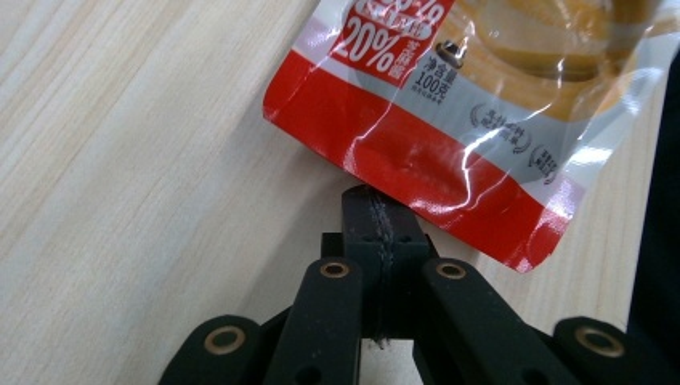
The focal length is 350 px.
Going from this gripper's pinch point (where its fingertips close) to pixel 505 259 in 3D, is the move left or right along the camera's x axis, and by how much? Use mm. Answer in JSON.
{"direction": "right", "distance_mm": 35}

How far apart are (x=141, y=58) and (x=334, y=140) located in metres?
0.077

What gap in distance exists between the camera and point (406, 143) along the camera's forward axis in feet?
0.296

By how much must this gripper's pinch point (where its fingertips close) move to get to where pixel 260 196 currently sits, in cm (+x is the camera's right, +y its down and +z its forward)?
(-3.6, -0.6, 0.0)

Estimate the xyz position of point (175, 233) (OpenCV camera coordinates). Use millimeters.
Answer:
(-51, 13, 107)

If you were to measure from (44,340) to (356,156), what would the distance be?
0.329 feet

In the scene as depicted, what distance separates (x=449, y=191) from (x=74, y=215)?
0.359ft

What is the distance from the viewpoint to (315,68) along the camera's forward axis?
0.098 m

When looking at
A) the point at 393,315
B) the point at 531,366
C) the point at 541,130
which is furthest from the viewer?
the point at 541,130

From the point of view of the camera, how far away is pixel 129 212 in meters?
0.107

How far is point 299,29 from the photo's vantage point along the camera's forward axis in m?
0.130

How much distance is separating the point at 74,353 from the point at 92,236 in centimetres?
3.3

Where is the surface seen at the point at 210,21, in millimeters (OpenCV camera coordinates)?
(-47, -62, 126)

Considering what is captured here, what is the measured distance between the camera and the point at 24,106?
0.110m

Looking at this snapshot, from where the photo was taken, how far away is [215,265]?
10.7 centimetres

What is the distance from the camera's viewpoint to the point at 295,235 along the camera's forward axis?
0.112m

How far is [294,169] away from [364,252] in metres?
0.051

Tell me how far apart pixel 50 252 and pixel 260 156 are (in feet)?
0.221

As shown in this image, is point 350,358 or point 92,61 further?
point 92,61

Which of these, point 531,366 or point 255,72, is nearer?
point 531,366

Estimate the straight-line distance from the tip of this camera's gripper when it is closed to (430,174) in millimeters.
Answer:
33

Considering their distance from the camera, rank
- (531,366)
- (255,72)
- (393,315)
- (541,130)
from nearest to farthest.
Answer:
(531,366), (393,315), (541,130), (255,72)

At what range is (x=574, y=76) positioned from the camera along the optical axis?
0.102 meters

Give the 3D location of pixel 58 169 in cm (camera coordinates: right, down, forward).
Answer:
(-8.7, -0.7, 10.7)

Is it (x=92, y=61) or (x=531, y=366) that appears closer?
(x=531, y=366)

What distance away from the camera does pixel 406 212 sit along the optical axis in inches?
3.41

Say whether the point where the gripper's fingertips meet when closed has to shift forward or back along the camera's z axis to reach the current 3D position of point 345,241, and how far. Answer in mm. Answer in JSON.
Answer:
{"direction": "back", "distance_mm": 37}
